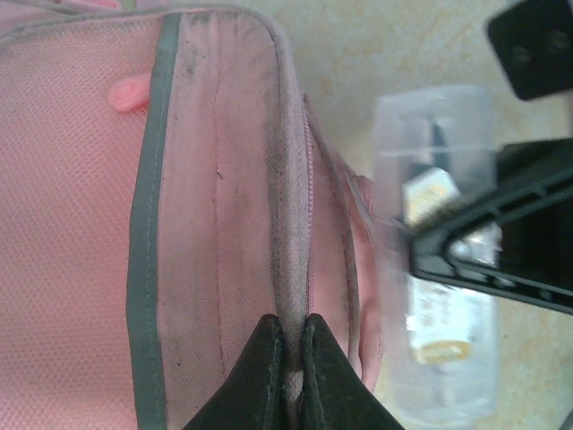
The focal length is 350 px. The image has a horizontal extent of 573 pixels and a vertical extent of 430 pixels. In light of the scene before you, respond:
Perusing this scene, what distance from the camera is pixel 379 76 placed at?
37.5 centimetres

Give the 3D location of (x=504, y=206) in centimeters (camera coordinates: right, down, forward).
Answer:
(7.3, -0.3, 11.5)

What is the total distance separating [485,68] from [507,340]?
328 mm

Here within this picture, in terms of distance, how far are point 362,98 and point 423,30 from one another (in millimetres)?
142

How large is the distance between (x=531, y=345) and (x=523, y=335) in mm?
14

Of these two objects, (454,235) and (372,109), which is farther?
(372,109)

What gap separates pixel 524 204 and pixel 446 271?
3.3 cm

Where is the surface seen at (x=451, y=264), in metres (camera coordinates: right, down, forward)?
(0.060, 0.018, 0.125)

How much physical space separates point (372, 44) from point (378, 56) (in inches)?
0.60

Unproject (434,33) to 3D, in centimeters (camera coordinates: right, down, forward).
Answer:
(18.2, -21.9, 42.1)

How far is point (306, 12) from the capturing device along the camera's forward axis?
35.6 centimetres

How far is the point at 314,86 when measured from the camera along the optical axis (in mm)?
342

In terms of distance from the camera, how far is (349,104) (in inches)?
13.88

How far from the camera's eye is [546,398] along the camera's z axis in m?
0.363

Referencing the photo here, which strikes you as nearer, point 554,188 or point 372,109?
point 554,188

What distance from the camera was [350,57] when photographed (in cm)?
36.5

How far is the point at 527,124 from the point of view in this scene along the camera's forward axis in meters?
0.449

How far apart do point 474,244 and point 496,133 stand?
14.69 inches

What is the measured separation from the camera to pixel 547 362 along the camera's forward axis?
1.229ft

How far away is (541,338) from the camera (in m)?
0.379
